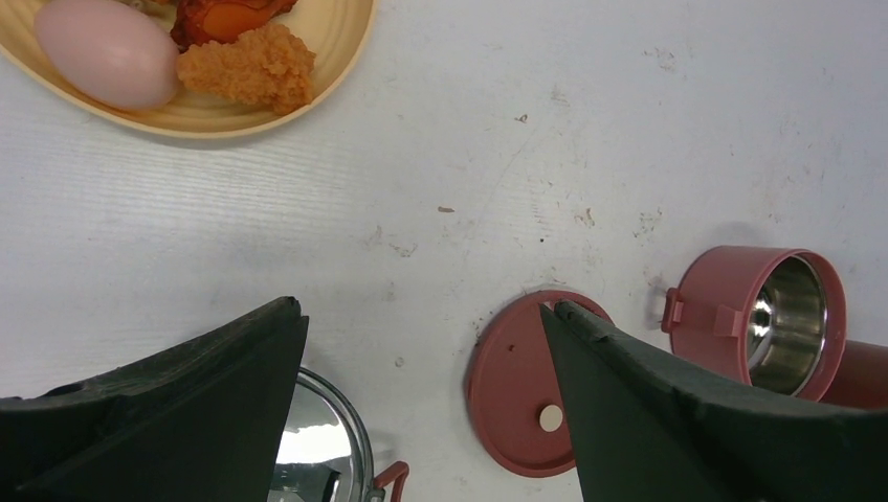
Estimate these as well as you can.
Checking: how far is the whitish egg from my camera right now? approximately 20.2 cm
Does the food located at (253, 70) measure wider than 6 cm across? no
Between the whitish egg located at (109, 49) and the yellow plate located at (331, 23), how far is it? approximately 11.8 cm
